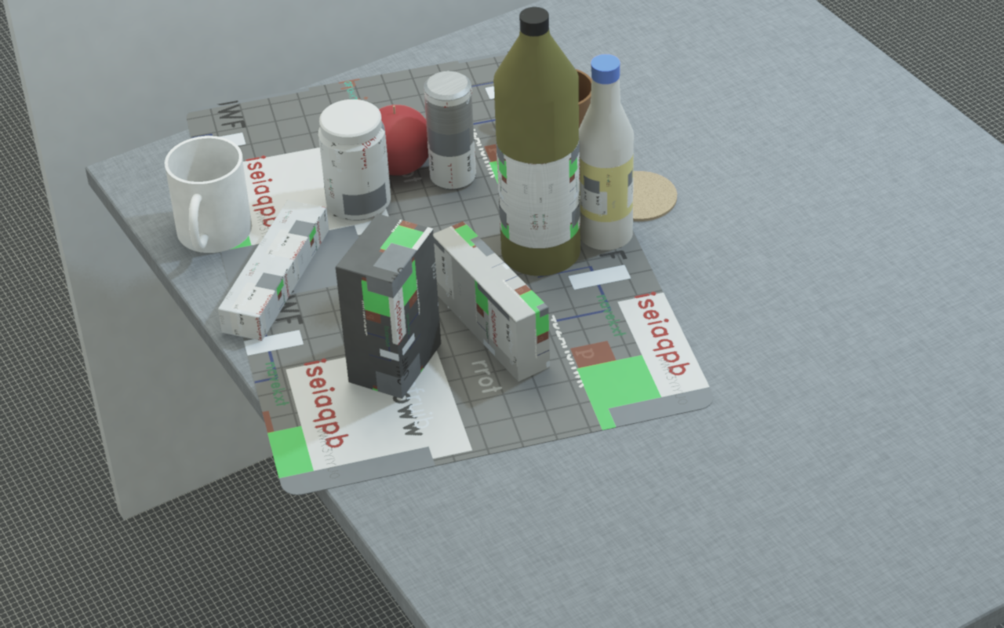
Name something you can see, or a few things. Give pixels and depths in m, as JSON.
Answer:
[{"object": "bottle", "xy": [537, 151], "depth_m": 2.224}, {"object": "mug", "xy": [209, 194], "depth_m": 2.331}]

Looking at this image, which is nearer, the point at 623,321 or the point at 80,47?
the point at 623,321

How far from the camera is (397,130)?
7.957 feet

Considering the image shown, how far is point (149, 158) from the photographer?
252.0 cm

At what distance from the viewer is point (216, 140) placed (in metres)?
2.382

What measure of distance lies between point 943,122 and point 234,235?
84.0cm

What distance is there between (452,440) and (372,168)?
1.222 feet

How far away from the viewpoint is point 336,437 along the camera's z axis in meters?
2.164

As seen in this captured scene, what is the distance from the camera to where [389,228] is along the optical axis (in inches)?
84.91

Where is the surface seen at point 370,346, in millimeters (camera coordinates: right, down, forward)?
(-133, 33, 2171)

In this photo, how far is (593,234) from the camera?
235.6cm

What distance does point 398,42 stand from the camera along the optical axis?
112.23 inches

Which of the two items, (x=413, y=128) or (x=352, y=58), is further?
(x=352, y=58)

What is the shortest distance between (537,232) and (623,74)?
0.392m

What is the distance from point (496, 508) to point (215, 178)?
57.3 cm

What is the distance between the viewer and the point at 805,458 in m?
2.123

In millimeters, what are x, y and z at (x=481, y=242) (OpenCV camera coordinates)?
(-21, -75, 2252)

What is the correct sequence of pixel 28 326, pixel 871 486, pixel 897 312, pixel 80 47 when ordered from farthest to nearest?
pixel 28 326 → pixel 80 47 → pixel 897 312 → pixel 871 486
